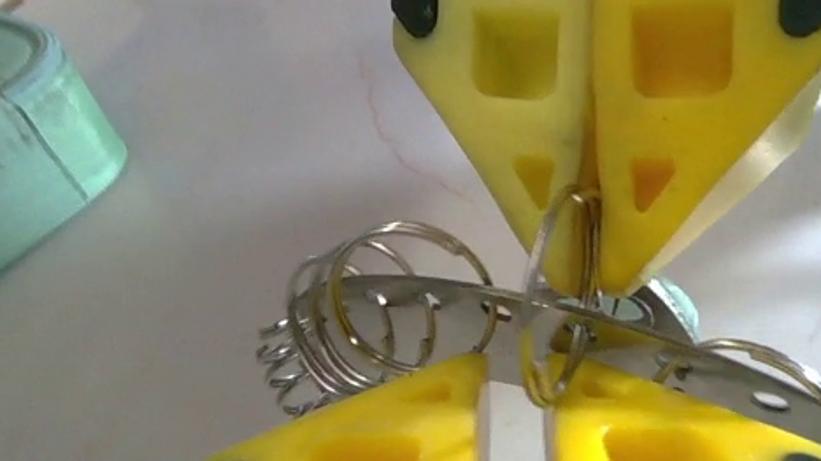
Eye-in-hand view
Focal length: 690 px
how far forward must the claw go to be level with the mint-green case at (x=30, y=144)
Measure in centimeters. Around 26.2 centimeters
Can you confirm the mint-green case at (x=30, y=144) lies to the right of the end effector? Nope
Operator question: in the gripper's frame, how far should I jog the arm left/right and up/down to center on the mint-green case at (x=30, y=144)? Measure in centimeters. Left 26.2 centimeters, then down 9.5 centimeters
